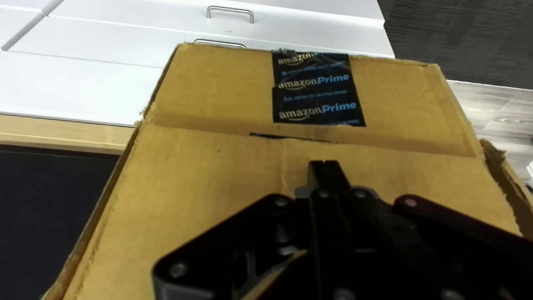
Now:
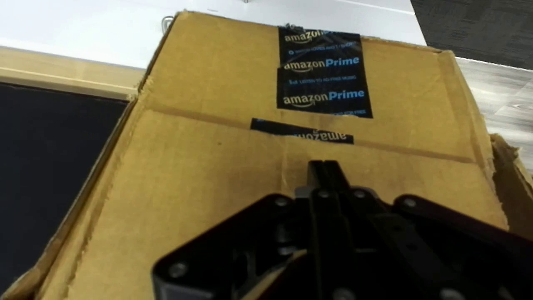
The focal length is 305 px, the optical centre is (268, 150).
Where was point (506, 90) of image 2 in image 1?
[492, 106]
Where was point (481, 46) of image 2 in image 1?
[463, 69]
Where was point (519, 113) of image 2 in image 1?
[506, 126]
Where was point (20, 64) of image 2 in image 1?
[58, 133]
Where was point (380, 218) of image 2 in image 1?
on the gripper
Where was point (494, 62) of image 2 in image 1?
[477, 82]
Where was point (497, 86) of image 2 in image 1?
[482, 103]
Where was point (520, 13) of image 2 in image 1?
[496, 38]
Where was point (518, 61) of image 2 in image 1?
[499, 80]
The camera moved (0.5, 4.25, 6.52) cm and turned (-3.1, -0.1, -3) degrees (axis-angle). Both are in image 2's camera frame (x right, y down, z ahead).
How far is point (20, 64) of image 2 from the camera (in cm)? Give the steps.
Match in image 1: (58, 133)
Lens distortion: small
Without the rotation = (58, 133) rotated by (3.1, 0.1, 3) degrees = (59, 105)
Disparity in y = 105 − 64 = 41 px
Pixels from centre = 105 − 150 = -45 px
Depth = (focal length × move down − pixels from centre × move ahead) / disparity = (305 × 4.25 − (-45) × 6.52) / 41 = (1296.25 − (-293.4)) / 41 = 1589.65 / 41 = 38.8 cm
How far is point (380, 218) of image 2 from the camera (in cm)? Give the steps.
Match in image 1: it moves with the camera, so can't triangulate
Depth ≈ 10.3 cm
